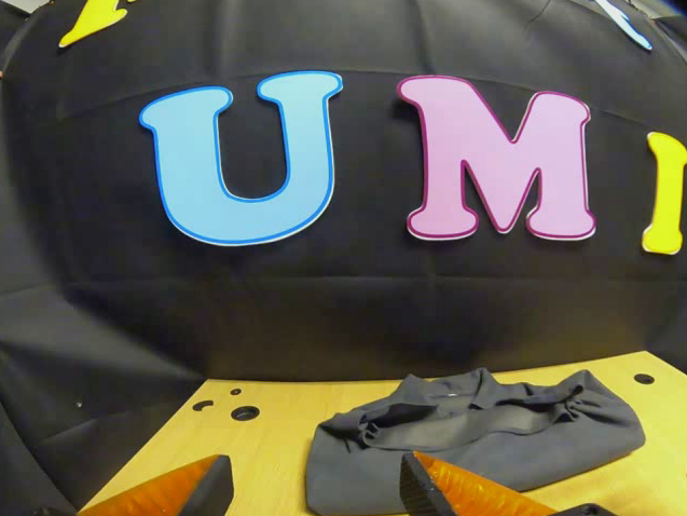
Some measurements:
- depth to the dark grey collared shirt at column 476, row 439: 379 millimetres
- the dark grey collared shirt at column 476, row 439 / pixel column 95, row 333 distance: 751 millimetres
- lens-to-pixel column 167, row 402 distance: 648 millimetres
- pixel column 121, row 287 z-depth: 569 millimetres
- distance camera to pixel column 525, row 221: 525 millimetres
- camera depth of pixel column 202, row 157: 495 millimetres
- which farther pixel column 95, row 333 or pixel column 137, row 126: Pixel column 95, row 333
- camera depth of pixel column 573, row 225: 512 millimetres
